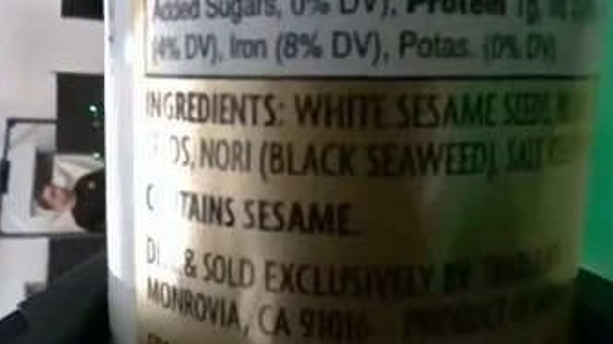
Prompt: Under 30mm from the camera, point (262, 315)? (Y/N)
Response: N

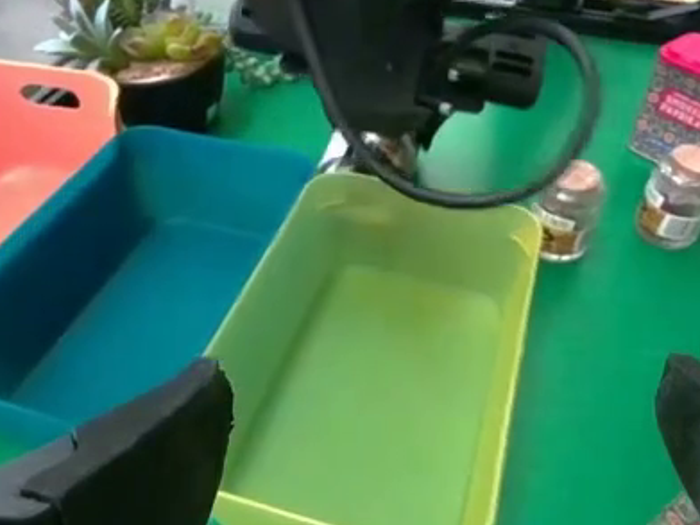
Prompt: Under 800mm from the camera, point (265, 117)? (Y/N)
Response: Y

